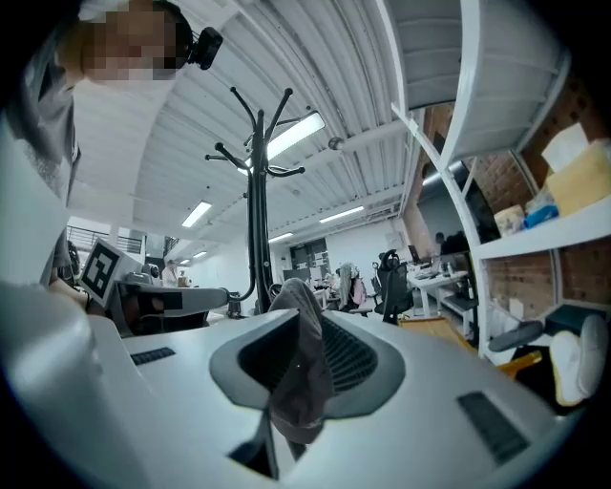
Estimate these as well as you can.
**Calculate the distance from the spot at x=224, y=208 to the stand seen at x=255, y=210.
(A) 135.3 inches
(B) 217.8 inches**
A

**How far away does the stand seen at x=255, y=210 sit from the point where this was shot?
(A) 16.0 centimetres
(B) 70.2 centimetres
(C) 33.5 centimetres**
C

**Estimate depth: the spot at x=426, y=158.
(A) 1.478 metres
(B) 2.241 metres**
A

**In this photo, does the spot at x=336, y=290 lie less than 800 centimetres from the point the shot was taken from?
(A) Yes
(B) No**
A

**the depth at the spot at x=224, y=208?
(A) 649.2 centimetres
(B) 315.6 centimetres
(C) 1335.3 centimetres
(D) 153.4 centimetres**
B

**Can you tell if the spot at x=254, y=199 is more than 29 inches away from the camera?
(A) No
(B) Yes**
A

